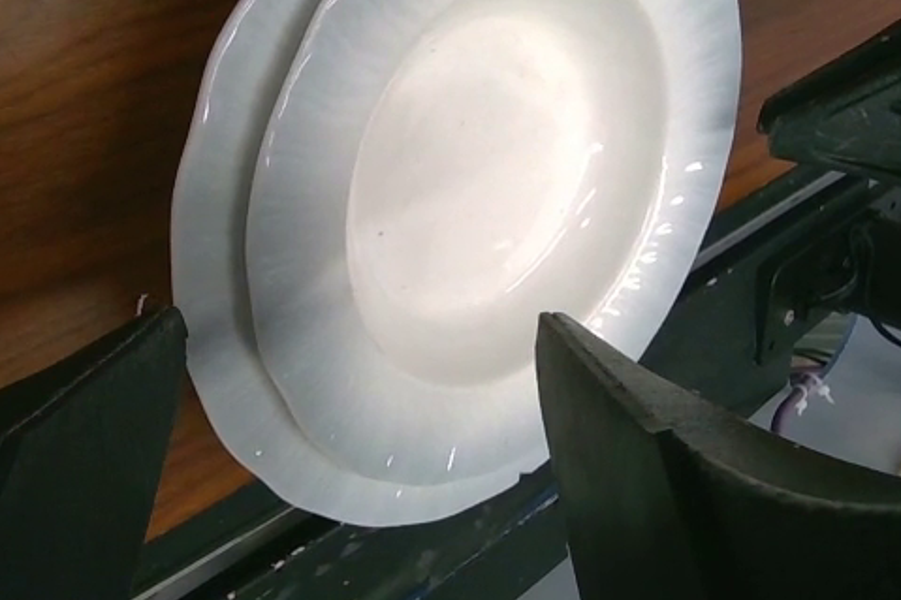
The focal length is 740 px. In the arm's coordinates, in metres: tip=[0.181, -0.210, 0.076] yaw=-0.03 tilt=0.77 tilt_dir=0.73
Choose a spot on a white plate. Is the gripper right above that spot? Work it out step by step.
White plate: pixel (497, 142)
Going straight down, the gripper lands at: (304, 286)
Gap right in the picture ≈ 0.082 m
Gap up in the picture ≈ 0.016 m
Picture right, in the arm's axes = (cos(yaw), sin(yaw)) = (cos(-0.03), sin(-0.03)) = (1.000, -0.030)
Picture up, in the arm's axes = (-sin(yaw), cos(yaw)) = (0.030, 1.000)
Move = gap right × picture right + gap up × picture up = 0.082 × (1.000, -0.030) + 0.016 × (0.030, 1.000) = (0.082, 0.014) m
Target = tip + move = (0.181, -0.210) + (0.082, 0.014) = (0.263, -0.196) m
Length of the move = √(0.082² + 0.014²) = 0.083 m
Lined up (within 0.02 m)? 0.083 ≥ 0.02, so no
